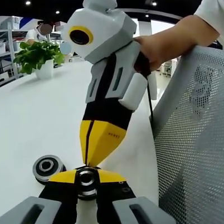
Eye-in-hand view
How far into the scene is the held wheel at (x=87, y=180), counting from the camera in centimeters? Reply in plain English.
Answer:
Around 11.4 cm.
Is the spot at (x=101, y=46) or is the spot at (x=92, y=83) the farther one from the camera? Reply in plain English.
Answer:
The spot at (x=92, y=83) lies farther out.
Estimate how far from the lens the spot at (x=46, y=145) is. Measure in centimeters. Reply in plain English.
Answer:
Estimated at 17.7 cm.
